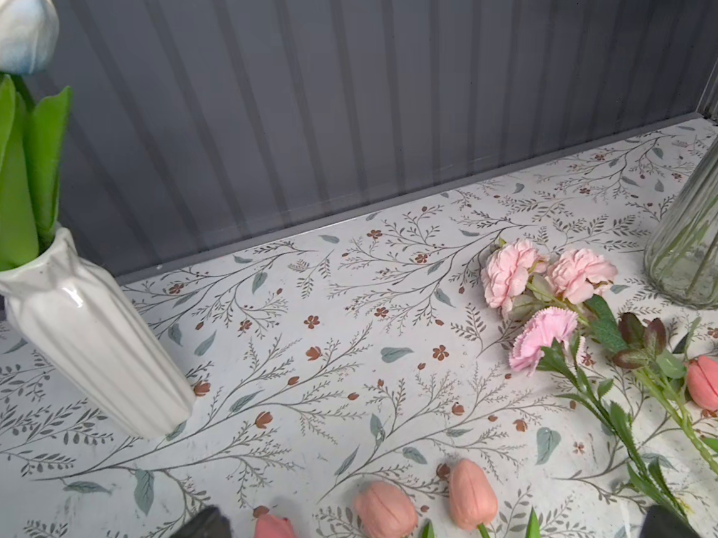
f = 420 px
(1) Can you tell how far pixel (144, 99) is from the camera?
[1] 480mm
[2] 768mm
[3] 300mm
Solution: [1]
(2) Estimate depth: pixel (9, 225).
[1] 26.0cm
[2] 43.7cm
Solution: [1]
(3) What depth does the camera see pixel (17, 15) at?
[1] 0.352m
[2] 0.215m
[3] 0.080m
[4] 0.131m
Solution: [2]
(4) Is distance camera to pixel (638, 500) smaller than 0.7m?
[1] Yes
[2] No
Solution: [1]
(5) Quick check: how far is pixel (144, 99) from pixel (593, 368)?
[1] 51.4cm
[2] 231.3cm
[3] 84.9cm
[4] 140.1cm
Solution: [1]
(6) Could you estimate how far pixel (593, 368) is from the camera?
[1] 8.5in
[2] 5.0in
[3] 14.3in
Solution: [3]
